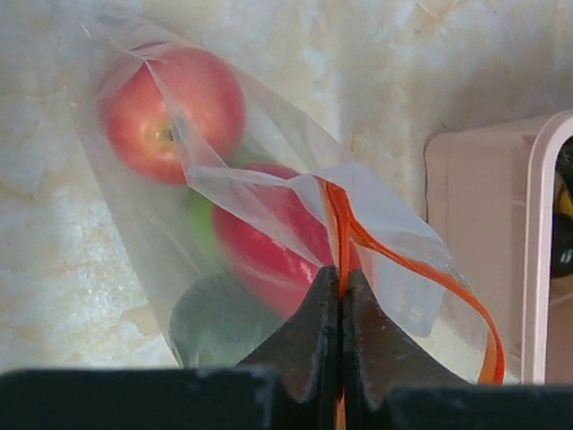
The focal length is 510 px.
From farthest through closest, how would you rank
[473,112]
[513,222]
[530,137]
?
[473,112]
[513,222]
[530,137]

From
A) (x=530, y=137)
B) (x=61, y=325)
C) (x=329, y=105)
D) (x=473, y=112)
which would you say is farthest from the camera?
(x=473, y=112)

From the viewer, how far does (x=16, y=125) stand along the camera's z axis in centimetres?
30.6

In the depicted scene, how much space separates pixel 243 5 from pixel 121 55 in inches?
3.41

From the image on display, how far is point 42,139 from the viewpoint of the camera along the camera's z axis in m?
0.313

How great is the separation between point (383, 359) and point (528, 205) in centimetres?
25.2

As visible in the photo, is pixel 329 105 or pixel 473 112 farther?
pixel 473 112

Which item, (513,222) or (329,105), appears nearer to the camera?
(513,222)

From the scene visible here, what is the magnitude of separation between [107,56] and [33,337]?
0.180 metres

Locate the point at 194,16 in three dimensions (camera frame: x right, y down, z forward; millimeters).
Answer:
(-58, -127, 331)

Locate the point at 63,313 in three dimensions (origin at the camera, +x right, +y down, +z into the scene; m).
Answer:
(-0.141, 0.063, 0.337)

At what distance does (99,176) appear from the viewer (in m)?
0.328

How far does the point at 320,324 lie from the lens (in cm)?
10.1

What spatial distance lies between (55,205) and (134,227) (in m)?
0.048

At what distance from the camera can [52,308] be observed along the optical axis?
33.4 cm

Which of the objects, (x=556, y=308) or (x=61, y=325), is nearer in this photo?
(x=61, y=325)

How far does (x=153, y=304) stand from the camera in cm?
35.9

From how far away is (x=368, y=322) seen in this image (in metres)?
0.102

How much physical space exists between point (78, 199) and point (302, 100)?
16.4 cm

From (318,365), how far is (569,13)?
0.516m

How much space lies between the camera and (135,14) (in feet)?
1.043

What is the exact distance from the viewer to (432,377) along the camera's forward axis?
0.075 meters

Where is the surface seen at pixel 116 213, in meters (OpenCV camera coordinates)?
(-0.108, -0.001, 0.337)
